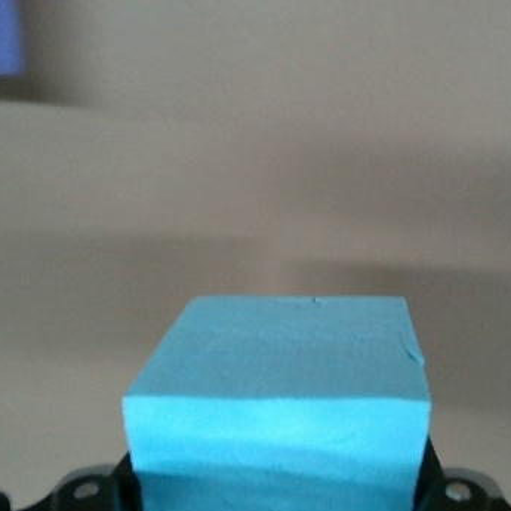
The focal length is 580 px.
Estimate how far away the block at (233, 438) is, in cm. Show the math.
Physical size ≈ 6.0 cm
Endpoints: (128, 438), (425, 438)
Size in the image = 425 − 128 = 297 px
Depth = focal length × physical size / size in the image = 580 × 6.0 / 297 = 11.7 cm
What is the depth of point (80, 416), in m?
0.295
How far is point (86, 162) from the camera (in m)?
0.257
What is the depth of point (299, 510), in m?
0.118
